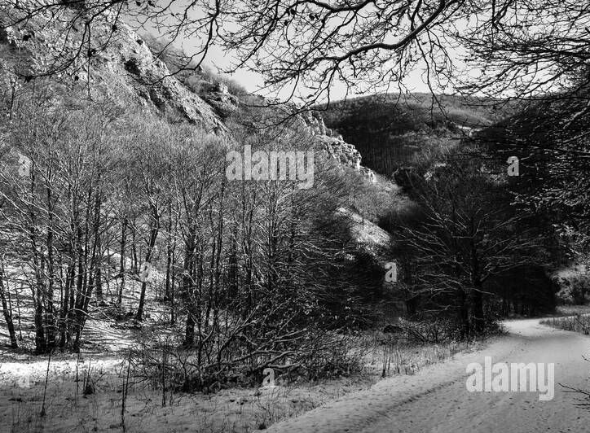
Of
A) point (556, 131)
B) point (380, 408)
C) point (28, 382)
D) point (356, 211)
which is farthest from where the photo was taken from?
point (356, 211)

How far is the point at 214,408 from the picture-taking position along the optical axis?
7.91 meters

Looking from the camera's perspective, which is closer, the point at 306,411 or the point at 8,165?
the point at 306,411

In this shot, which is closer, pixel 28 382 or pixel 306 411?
pixel 306 411

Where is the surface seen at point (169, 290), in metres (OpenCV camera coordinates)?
(-6.09, 3.53, 20.20)

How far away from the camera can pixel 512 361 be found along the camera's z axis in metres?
12.3

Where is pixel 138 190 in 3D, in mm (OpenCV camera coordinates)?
(-8458, -1440, 22168)

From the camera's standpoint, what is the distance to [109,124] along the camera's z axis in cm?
2231

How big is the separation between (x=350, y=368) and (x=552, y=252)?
22.4 meters

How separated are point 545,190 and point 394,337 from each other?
691 inches

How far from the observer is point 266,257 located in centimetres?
1860

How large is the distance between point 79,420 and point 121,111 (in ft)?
76.5

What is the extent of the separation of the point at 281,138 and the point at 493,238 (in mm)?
12424

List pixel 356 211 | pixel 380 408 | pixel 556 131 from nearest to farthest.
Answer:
1. pixel 556 131
2. pixel 380 408
3. pixel 356 211

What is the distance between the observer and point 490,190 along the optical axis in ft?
70.2

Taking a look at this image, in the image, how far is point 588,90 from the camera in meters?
4.21

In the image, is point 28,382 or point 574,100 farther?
point 28,382

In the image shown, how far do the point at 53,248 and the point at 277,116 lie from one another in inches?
564

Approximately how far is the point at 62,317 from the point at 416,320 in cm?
2027

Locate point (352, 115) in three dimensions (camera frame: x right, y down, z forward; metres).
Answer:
(0.93, -1.69, 7.05)

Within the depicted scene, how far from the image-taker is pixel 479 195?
2228cm

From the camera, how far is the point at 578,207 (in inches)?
238

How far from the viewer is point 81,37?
3366mm
